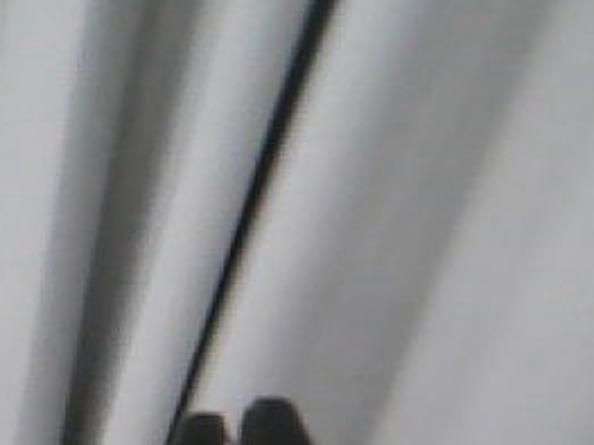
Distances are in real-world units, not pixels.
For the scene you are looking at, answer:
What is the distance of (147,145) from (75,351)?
0.135 metres

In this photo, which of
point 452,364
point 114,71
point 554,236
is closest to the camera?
point 114,71

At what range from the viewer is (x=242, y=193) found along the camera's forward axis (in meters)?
0.577

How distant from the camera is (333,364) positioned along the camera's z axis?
2.127 ft

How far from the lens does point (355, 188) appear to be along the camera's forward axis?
1.911ft

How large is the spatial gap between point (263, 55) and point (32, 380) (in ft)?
0.774

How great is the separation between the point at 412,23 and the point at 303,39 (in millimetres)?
59

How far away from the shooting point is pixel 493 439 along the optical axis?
2.158ft

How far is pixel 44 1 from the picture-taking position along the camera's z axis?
536 mm

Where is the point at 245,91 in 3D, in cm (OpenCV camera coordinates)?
(-2.5, -6.4, 54.1)

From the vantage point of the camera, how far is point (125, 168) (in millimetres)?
596

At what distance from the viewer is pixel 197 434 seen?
0.107 metres

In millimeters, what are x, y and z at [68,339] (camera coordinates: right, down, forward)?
(-130, 67, 628)

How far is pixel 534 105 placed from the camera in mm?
587

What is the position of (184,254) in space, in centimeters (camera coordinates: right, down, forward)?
(-6.0, 1.7, 58.5)

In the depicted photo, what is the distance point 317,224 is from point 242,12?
0.402 ft

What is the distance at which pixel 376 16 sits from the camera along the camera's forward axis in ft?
1.726

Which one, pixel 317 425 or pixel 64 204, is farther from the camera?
pixel 317 425

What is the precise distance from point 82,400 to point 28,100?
0.201m

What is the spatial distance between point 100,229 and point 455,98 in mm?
205

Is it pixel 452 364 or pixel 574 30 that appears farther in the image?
pixel 452 364

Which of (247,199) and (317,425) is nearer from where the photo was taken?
(247,199)

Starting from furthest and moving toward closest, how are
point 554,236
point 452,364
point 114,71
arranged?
point 452,364, point 554,236, point 114,71
